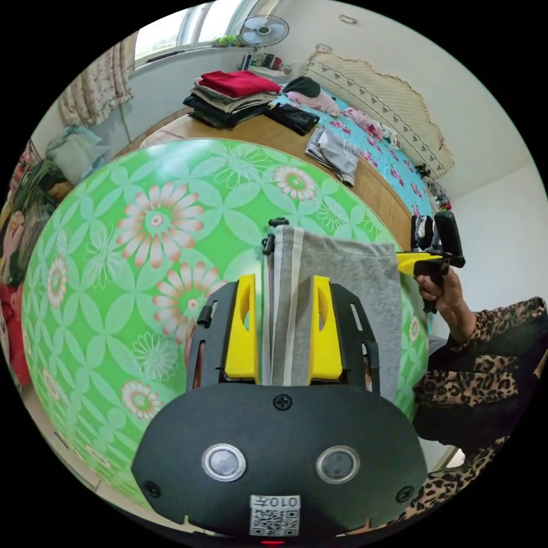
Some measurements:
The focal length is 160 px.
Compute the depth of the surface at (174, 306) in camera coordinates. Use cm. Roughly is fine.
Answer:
16 centimeters
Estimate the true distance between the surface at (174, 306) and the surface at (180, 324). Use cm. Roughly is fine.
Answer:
2 centimeters
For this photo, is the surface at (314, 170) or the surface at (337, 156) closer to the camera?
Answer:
the surface at (314, 170)
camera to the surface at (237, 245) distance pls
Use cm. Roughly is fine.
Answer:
20 centimeters
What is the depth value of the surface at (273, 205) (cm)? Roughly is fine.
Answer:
22 centimeters
